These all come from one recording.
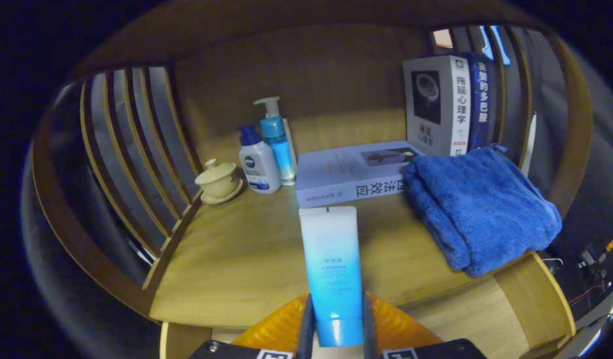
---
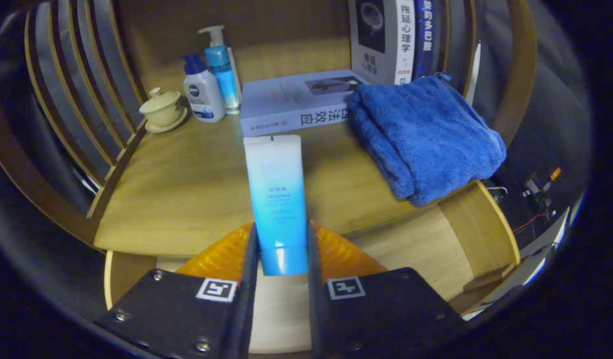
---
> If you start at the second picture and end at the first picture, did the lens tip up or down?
up
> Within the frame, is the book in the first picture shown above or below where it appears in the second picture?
below
